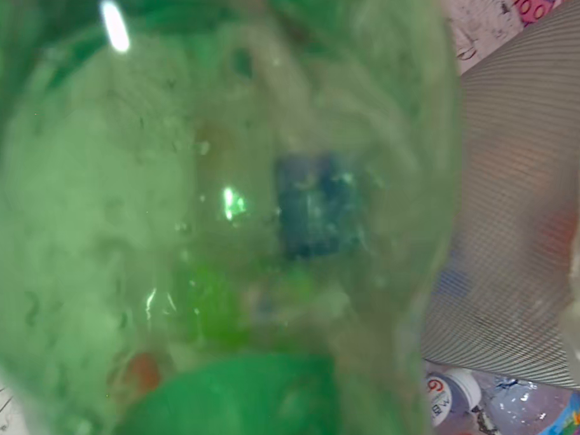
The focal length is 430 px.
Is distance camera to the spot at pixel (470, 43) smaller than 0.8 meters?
Yes

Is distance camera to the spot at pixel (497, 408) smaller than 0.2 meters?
No

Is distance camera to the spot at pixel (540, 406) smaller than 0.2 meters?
No

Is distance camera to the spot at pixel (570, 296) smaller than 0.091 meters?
No

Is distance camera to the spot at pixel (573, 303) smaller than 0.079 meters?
No

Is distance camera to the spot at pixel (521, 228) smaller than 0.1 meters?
No

